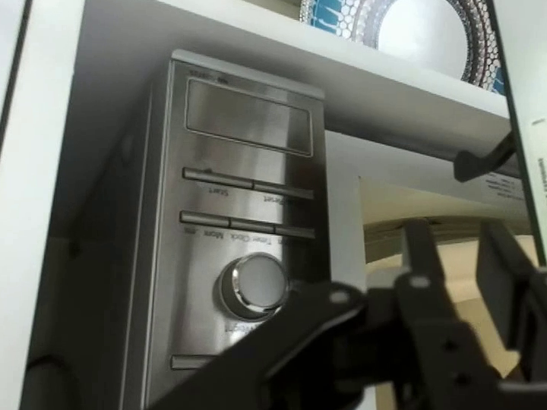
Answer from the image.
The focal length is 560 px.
A straight line from the steel control panel near 249,126 to the spot at pixel 184,310 would be 10.0 cm long.
The steel control panel near 249,126 appears at a camera distance of 29.0 cm.
The spot at pixel 190,297 lies at roughly 24.6 cm from the camera.
Seen from the camera, the spot at pixel 233,137 lies at a depth of 28.4 cm.
Between the microwave door near 545,73 and the spot at pixel 193,399, the one lying at greater depth is the microwave door near 545,73.
